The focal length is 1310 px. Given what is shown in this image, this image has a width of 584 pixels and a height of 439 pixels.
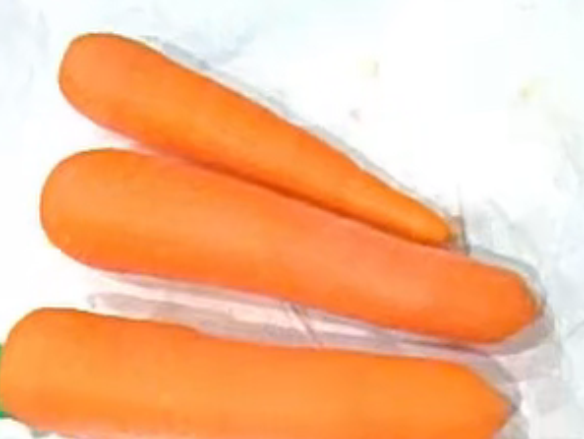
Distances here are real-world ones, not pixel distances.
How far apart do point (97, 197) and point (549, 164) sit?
6.62 inches

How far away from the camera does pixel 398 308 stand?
0.451 m

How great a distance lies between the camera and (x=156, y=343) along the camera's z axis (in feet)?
1.479

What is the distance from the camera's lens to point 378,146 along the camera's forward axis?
508 mm

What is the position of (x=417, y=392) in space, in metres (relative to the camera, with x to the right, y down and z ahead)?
(0.044, 0.060, 0.454)

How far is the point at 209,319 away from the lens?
1.577 feet

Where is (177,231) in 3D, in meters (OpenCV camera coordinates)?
(-0.038, 0.004, 0.451)

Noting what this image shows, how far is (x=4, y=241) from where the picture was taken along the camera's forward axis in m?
0.503

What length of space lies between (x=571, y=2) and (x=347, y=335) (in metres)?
0.164

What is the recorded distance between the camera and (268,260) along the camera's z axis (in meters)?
0.450

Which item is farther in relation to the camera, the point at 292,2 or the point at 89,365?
the point at 292,2

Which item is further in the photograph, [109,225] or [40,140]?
[40,140]

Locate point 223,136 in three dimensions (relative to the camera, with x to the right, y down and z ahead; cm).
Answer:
(-2.5, -3.0, 48.6)

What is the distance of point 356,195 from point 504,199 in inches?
2.29

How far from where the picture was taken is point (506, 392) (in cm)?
45.9

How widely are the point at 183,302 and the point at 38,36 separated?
133 millimetres

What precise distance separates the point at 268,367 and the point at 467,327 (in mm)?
70

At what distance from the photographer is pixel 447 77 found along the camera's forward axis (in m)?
0.514

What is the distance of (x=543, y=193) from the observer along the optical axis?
1.599 ft

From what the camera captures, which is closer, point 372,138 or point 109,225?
point 109,225

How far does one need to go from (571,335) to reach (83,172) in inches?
7.21
